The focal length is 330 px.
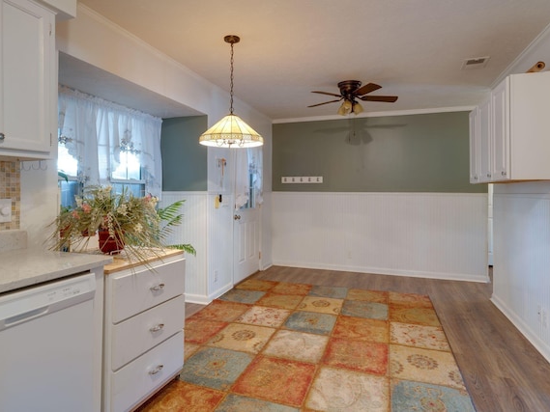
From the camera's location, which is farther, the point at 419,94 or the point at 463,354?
the point at 419,94

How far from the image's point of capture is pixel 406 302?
3.77 m

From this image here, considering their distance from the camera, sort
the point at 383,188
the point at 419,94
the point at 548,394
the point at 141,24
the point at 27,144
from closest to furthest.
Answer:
the point at 27,144 < the point at 548,394 < the point at 141,24 < the point at 419,94 < the point at 383,188

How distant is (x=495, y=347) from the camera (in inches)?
104

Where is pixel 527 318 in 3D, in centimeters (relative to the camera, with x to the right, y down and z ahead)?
(219, 98, 286)

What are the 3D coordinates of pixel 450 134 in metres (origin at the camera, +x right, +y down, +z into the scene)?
(2.53, -1.03, 4.73)

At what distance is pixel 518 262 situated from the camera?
123 inches

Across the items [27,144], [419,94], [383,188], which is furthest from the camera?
[383,188]

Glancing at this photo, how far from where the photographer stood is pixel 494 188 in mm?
3842

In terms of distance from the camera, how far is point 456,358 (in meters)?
2.48

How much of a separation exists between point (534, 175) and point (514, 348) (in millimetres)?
1385

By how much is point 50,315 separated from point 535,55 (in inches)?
149

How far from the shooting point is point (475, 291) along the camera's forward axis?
4.15 metres

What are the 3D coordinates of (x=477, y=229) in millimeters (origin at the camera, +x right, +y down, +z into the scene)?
(2850, 325, 4625)

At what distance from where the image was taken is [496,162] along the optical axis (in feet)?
9.10

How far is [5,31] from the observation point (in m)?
1.51

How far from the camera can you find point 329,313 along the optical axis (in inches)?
134

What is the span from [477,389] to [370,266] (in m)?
3.05

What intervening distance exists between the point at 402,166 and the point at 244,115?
248 cm

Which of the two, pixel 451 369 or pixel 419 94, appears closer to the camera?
pixel 451 369

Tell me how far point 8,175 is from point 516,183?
13.2 feet

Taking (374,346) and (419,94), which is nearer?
(374,346)

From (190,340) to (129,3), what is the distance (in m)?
2.55
